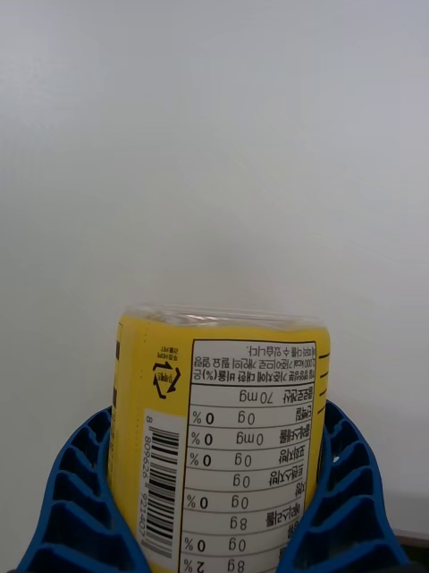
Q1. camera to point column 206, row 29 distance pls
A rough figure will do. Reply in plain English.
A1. The camera is 23 centimeters from point column 206, row 29.

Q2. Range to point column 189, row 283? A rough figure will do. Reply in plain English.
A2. The depth is 19 centimeters.

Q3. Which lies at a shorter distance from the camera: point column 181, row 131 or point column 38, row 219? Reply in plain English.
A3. Point column 38, row 219, it seems.

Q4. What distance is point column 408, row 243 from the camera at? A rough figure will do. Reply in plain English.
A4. Estimated at 24 centimeters.

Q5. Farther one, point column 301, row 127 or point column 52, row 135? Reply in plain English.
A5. Point column 301, row 127 is further away.

